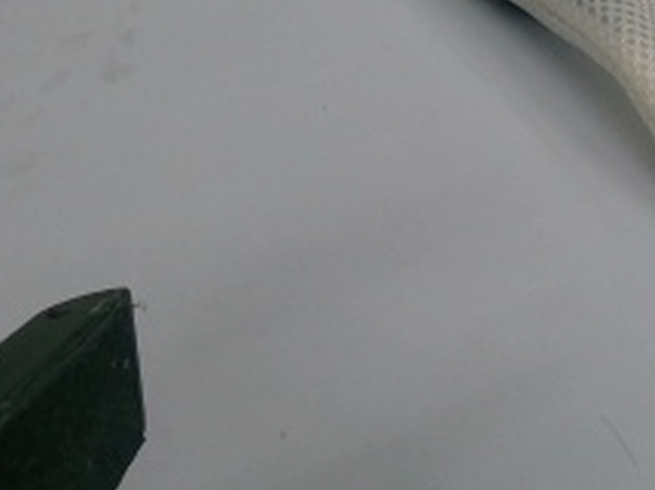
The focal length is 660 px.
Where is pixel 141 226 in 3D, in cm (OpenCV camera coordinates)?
(-5.6, -0.5, 20.5)

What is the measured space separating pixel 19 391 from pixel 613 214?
0.176 metres

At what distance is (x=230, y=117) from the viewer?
0.235 meters

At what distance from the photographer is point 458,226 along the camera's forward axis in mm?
197

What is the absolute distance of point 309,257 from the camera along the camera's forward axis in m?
0.194

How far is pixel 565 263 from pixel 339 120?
9.1 cm

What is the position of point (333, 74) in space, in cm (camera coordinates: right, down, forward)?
(0.3, -6.2, 24.6)

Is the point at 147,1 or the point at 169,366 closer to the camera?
the point at 169,366

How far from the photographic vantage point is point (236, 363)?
0.568ft

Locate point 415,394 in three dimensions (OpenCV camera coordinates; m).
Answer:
(0.022, 0.038, 0.164)

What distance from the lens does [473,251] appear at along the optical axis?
19.1cm

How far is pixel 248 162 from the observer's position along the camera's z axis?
0.722ft

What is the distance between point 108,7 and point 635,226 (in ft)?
0.735

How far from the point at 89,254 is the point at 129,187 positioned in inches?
1.10

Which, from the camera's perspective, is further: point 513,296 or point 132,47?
point 132,47

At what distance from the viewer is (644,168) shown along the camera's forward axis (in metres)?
0.207

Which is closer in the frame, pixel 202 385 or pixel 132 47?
pixel 202 385

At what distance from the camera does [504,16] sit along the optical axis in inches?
10.29

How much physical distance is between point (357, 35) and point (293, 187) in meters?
0.083

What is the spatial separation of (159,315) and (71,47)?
0.139 m

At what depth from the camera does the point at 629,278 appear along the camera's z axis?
18.1cm
